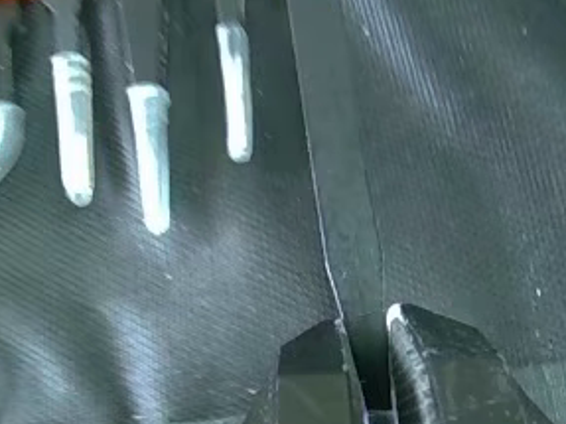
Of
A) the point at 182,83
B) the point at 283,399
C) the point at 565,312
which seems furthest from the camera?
the point at 182,83

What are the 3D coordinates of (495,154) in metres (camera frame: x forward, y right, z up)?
(0.118, 0.032, 0.009)

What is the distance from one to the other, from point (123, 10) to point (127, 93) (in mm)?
15

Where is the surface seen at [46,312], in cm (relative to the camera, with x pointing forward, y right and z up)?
(11.9, -3.7, -1.6)

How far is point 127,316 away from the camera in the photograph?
0.12 metres

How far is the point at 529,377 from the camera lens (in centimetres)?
10.7

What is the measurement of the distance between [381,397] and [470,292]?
0.077 ft

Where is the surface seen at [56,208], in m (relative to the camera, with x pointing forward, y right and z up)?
(0.127, -0.037, 0.001)

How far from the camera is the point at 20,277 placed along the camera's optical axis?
122 mm

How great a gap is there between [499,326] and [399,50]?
0.154 feet

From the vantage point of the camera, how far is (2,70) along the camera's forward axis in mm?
137

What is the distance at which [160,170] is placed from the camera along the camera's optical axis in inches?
4.90

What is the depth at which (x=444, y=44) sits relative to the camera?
12.5 cm

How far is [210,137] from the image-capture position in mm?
128

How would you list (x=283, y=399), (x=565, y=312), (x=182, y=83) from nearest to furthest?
(x=283, y=399) < (x=565, y=312) < (x=182, y=83)

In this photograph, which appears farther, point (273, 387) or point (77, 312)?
point (77, 312)

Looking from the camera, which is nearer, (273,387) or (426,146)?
(273,387)

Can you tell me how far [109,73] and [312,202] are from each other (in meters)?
0.04

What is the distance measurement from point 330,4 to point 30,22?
5.5cm

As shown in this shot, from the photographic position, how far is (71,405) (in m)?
0.11

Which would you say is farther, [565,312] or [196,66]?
[196,66]

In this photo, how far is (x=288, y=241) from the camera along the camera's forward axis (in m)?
0.12

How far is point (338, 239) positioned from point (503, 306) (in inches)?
1.01
